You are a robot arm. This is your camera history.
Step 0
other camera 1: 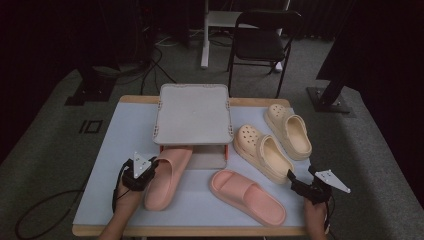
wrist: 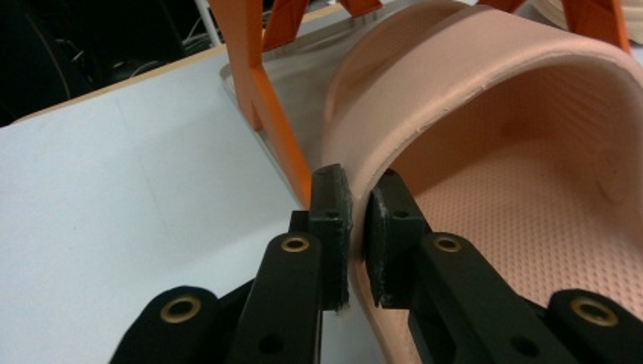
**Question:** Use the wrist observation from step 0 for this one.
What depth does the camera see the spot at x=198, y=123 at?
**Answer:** 281 millimeters

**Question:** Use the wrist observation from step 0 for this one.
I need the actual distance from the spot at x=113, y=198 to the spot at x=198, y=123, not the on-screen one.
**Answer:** 88 millimeters

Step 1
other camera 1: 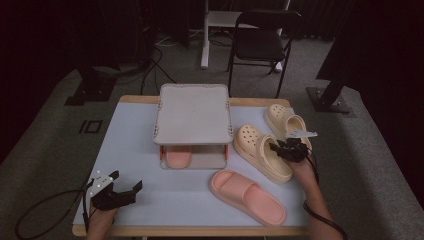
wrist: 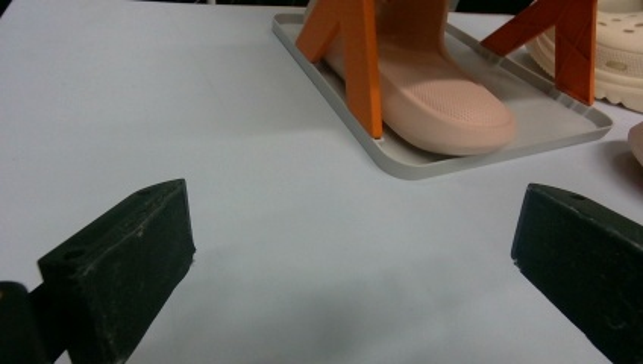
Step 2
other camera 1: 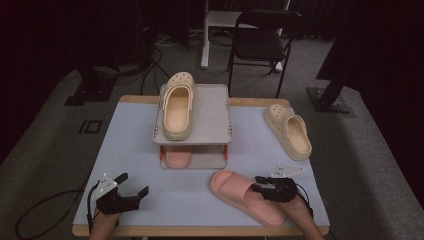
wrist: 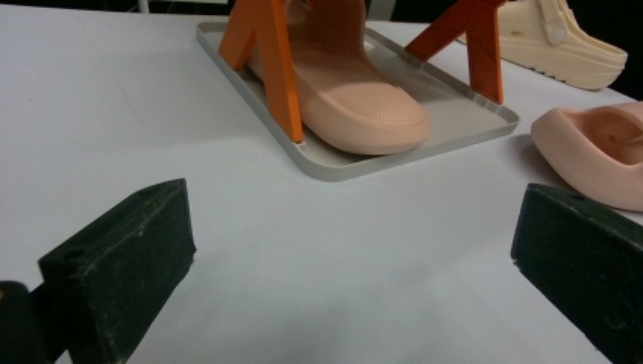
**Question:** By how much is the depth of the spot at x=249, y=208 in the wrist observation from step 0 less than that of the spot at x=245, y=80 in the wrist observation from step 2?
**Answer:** 67 millimeters

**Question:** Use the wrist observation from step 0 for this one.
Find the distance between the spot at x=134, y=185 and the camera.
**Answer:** 241 millimeters

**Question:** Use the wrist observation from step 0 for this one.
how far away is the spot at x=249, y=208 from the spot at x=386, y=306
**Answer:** 144 millimeters

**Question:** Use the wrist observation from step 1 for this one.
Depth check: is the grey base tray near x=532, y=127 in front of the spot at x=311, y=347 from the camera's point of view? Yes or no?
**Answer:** no

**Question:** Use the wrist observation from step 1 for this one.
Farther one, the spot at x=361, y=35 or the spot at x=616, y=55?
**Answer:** the spot at x=616, y=55

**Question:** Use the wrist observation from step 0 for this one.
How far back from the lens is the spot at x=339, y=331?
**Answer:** 149 millimeters

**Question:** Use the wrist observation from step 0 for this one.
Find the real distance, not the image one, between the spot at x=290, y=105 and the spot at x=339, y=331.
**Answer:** 182 millimeters

